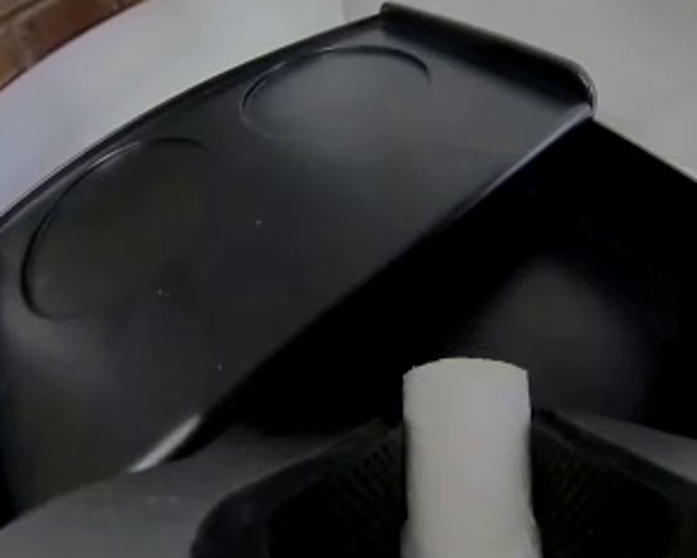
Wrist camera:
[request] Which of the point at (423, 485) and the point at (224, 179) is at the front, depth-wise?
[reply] The point at (423, 485)
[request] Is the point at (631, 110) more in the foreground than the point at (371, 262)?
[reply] No
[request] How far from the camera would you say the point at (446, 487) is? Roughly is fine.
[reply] Roughly 9 centimetres
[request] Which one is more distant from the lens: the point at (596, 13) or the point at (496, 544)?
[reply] The point at (596, 13)
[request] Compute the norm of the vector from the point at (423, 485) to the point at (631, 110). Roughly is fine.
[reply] Roughly 52 centimetres
